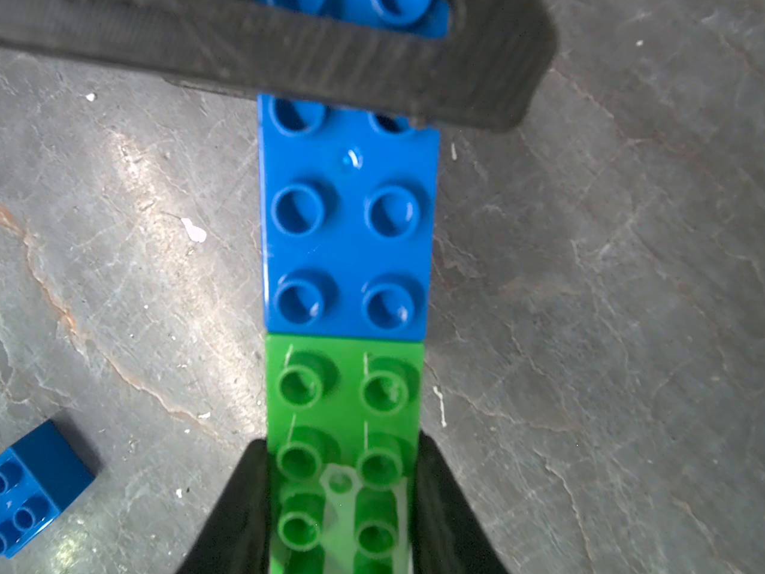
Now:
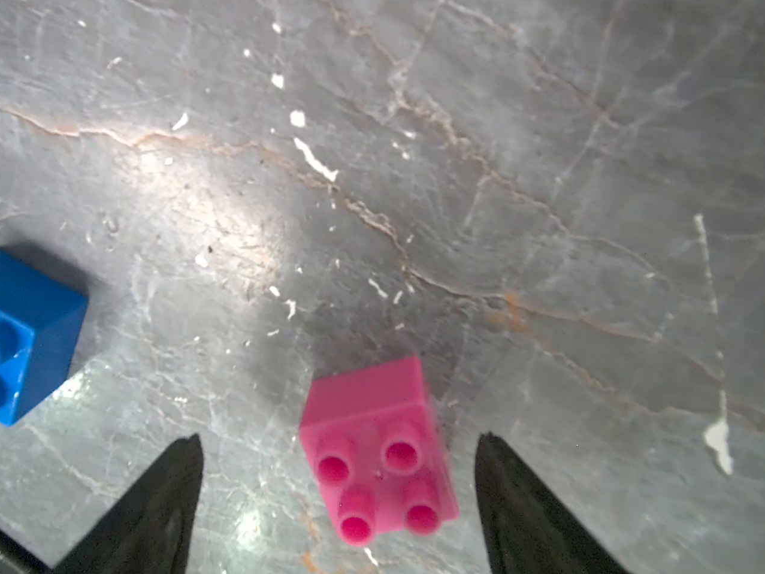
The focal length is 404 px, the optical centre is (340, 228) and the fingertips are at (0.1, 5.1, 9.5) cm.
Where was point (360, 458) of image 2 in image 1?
out of view
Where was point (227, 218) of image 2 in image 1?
[207, 478]
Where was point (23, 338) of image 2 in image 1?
[50, 511]
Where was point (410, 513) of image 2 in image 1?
out of view
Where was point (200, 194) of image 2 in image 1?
[197, 458]
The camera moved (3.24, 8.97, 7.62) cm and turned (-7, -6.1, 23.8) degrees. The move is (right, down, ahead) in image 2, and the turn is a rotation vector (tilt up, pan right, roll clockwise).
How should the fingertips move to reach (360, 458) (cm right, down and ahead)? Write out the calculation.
Match in image 1: out of view, so can't triangulate
Estimated depth: about 9.1 cm
Right of the camera: about 0.5 cm
Down from the camera: about 4.8 cm
Offset = (right, down, depth) - fingertips = (0.5, 4.8, 9.1) - (0.1, 5.1, 9.5) = (0.4, -0.3, -0.4) cm
Would closing now pinch that exact spot? yes
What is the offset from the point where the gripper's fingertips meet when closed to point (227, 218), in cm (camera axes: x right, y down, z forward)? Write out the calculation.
Match in image 1: (207, 478)
Lens distortion: small, but non-square pixels can throw off triangulation
Estimated depth: about 10.7 cm
Right of the camera = (x - centre x) * depth / focal length = (227 - 340) * 10.7 / 404 = -3.0 cm
Down from the camera = (y - centre y) * depth / focal length = (218 - 228) * 10.7 / 404 = -0.3 cm
Offset = (right, down, depth) - fingertips = (-3.0, -0.3, 10.7) - (0.1, 5.1, 9.5) = (-3.1, -5.4, 1.2) cm
Would closing now pinch that exact spot? no
